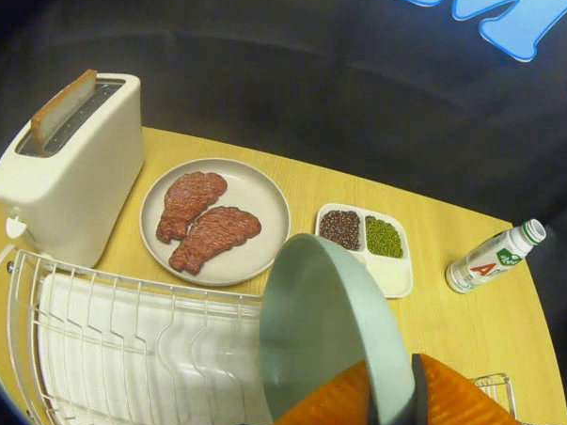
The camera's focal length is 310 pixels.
**Let me know whether the small bottle at (496, 257) is farther from the camera than 10 cm.**
yes

**Let me know whether point (447, 408) is farther from the camera than 20 cm.**
no

**Let me know whether point (184, 217) is farther from the camera than 30 cm.**
yes

